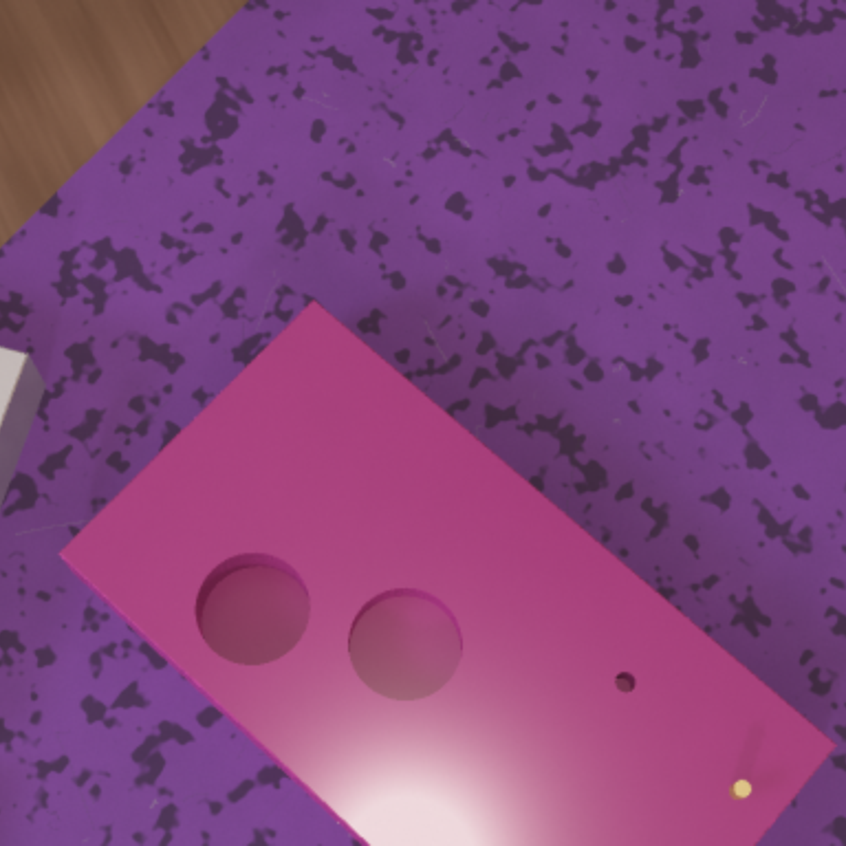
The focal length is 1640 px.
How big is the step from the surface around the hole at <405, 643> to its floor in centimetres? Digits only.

1.1

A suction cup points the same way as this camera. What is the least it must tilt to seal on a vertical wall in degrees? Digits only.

71

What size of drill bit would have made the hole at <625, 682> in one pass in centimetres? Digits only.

0.6

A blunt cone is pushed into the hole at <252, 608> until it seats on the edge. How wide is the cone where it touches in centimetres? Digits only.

3.2

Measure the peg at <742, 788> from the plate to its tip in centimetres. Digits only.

0.7

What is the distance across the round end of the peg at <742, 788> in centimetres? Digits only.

0.4

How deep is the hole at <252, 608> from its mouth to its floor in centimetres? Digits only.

1.6

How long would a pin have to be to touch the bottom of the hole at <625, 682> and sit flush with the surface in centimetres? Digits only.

1.0

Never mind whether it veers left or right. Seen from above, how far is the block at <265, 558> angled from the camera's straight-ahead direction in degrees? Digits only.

51

